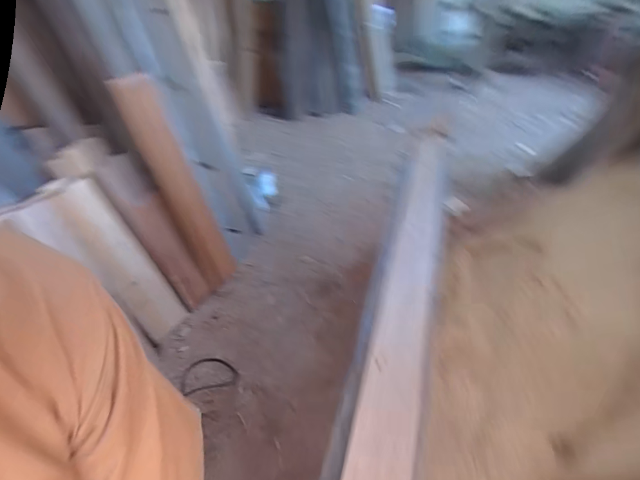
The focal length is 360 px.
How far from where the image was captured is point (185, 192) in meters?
1.526

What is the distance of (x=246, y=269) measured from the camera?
188.8cm

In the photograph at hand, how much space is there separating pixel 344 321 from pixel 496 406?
82.5 cm

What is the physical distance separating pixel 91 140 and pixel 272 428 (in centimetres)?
124.5

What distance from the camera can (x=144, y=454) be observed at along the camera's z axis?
0.260 meters

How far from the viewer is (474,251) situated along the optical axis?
1.431 meters

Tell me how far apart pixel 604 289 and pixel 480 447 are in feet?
2.076

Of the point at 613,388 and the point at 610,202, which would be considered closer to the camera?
the point at 613,388

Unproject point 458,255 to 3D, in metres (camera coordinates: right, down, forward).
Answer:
(0.549, 0.060, 1.437)

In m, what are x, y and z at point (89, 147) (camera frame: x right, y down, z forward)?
(-0.855, -0.343, 1.343)

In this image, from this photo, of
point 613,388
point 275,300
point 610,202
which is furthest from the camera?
point 275,300

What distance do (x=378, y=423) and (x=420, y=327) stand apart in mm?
246

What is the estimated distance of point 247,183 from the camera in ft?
7.321

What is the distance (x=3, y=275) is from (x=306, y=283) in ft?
5.564

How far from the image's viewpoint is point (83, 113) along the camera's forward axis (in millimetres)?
1329

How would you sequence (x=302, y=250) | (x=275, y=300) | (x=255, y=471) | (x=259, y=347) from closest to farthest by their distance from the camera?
(x=255, y=471), (x=259, y=347), (x=275, y=300), (x=302, y=250)

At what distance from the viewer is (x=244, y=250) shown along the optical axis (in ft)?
6.243

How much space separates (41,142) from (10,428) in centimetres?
144.7

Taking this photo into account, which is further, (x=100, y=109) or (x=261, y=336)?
(x=261, y=336)

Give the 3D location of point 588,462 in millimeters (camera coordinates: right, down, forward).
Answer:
(573, 475, 772)

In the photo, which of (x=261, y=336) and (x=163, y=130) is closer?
(x=163, y=130)

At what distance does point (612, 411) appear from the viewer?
2.562ft

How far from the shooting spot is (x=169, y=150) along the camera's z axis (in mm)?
1420
